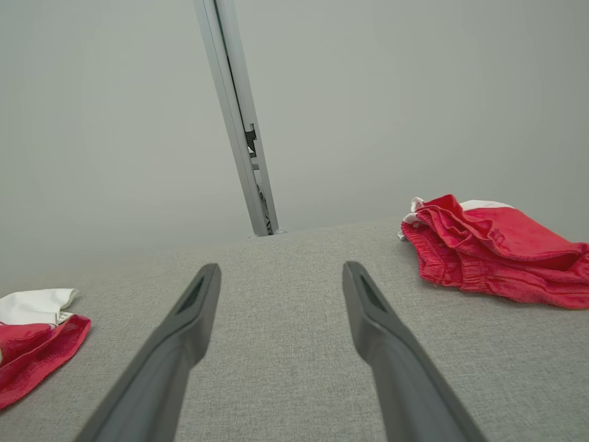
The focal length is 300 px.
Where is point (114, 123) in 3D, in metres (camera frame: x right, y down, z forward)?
(-0.393, -0.214, 0.632)

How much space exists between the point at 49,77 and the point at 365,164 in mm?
703

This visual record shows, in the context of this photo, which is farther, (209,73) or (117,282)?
(209,73)

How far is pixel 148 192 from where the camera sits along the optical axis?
0.696m

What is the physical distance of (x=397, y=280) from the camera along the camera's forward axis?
0.993 feet

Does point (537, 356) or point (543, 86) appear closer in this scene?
point (537, 356)

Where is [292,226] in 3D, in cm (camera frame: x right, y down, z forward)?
(-0.7, 1.5, 75.0)

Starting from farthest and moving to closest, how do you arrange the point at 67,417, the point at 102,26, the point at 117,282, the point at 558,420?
the point at 102,26 → the point at 117,282 → the point at 67,417 → the point at 558,420

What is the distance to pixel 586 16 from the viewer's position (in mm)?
573

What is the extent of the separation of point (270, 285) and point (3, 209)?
0.798 metres

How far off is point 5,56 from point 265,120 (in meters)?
0.559

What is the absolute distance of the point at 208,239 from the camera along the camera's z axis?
0.749 m

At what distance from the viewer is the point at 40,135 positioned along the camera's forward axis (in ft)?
2.072

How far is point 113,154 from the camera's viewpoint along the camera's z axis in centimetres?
65.8

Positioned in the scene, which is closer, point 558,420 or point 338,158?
point 558,420

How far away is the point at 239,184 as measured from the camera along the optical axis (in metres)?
0.699

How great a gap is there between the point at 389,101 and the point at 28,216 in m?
0.897

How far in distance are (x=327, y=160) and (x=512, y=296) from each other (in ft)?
1.594

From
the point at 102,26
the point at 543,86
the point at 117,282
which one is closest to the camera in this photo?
the point at 117,282

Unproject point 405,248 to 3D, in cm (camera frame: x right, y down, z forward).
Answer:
(12.7, 3.2, 35.7)

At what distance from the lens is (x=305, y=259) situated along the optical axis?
363 millimetres

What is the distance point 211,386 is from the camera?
0.716 ft

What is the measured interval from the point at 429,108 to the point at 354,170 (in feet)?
0.650
